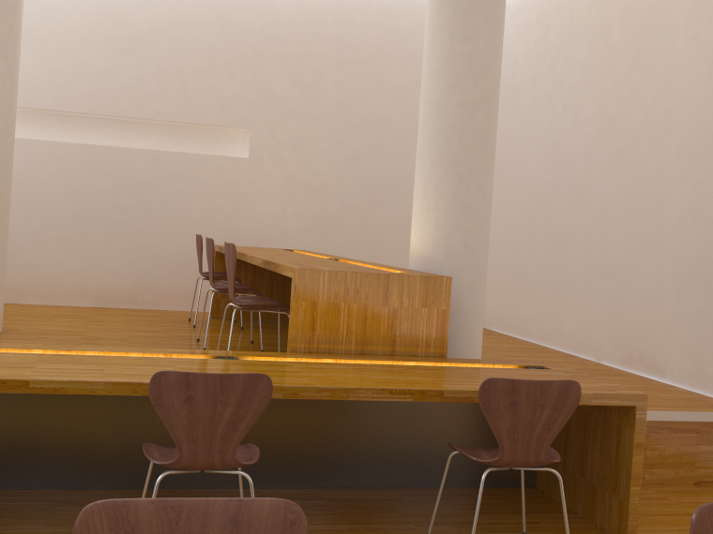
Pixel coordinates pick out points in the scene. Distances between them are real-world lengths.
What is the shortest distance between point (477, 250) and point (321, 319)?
1.09 m

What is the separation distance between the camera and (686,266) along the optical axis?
510cm

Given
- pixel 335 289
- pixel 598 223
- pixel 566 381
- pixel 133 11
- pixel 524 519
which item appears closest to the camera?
pixel 566 381

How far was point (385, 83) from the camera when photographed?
7.60 m

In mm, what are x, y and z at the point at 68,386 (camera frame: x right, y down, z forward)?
(-964, 400, 2747)

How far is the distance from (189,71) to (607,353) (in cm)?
410

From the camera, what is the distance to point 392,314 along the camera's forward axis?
153 inches

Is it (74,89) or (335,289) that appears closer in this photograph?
(335,289)

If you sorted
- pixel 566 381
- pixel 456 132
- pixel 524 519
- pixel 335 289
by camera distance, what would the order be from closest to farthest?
pixel 566 381 → pixel 524 519 → pixel 335 289 → pixel 456 132

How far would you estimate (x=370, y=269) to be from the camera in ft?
13.7

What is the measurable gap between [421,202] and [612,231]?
1.96 meters

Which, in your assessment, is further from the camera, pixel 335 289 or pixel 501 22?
pixel 501 22

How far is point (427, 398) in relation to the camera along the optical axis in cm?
311

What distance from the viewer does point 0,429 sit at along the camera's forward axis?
3.38 meters

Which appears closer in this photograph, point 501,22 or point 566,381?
point 566,381

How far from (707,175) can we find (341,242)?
3.43 meters

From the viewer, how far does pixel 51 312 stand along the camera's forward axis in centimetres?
640

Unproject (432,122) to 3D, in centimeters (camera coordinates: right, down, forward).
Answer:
(41, -77, 444)

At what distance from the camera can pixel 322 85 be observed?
7.44m

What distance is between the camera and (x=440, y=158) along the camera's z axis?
441 cm

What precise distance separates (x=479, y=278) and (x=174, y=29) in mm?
3996

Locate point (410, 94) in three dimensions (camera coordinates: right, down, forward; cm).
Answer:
(50, -160, 767)

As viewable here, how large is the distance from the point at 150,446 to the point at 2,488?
1.02 m
